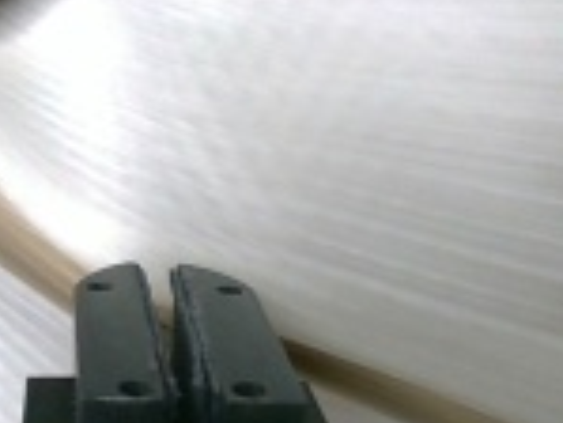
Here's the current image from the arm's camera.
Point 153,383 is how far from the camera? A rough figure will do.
8 cm
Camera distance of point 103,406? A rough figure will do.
7 cm
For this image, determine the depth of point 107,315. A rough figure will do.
9 cm
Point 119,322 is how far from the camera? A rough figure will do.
9 cm
